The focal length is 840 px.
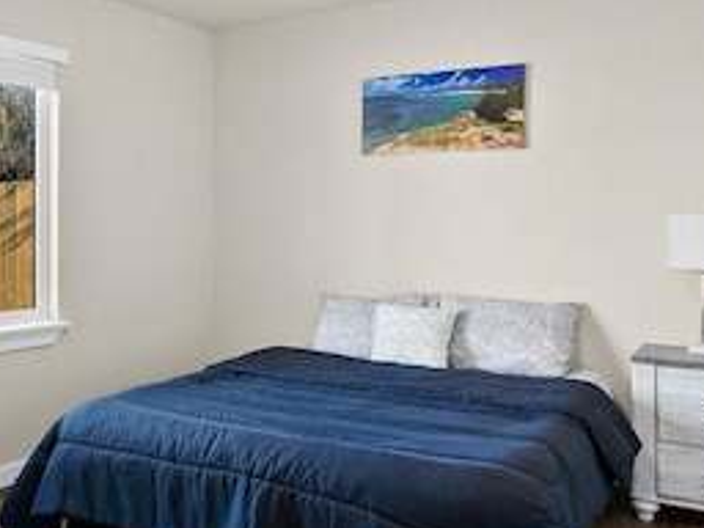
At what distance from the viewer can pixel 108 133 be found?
4.19m

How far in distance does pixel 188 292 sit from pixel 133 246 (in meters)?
0.58

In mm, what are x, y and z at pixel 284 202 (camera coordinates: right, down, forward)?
(-416, -365, 4886)

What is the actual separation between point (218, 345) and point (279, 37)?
74.2 inches

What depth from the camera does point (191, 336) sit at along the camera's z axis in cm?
491

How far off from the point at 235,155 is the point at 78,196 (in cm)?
123

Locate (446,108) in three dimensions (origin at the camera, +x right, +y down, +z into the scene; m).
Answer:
(0.45, -0.81, 4.47)

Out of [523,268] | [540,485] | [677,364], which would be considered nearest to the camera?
[540,485]

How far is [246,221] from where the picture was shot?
4989mm

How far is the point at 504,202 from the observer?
14.3 feet

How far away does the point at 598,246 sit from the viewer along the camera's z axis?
420 cm

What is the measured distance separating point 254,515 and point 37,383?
1804 millimetres

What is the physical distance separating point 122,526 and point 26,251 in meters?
1.72

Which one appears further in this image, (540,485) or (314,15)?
(314,15)

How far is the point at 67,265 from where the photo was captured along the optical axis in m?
3.96

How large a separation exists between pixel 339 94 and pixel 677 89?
1626 mm

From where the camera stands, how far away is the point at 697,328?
4.03 meters

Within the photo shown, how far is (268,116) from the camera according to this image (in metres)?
4.90

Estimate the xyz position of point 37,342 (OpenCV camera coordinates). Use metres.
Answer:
(-1.50, 0.38, 3.79)

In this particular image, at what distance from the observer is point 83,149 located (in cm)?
403

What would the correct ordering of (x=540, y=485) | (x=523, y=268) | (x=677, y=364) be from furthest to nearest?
(x=523, y=268), (x=677, y=364), (x=540, y=485)

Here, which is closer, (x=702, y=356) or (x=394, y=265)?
(x=702, y=356)
